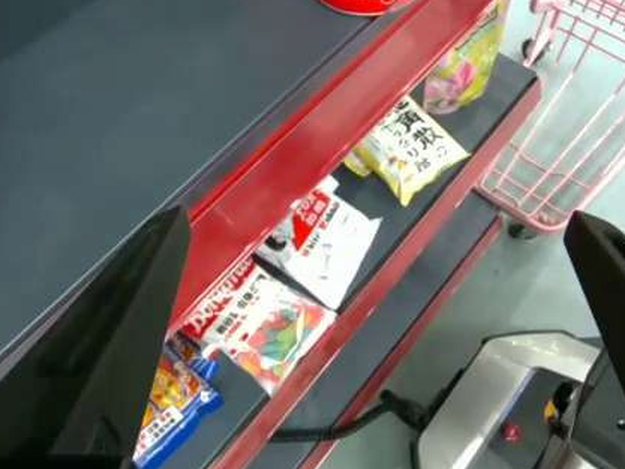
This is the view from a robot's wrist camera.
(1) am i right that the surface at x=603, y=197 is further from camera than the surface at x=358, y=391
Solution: Yes.
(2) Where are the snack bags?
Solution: On a dark shelf with red edges
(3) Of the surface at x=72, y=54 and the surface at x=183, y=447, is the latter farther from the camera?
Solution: Yes.
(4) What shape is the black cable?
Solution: Long, thin and coiled
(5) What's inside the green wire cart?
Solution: The wire cart is pink, not green, and looks mostly empty
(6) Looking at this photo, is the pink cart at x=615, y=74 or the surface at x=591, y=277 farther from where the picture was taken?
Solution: The pink cart at x=615, y=74.
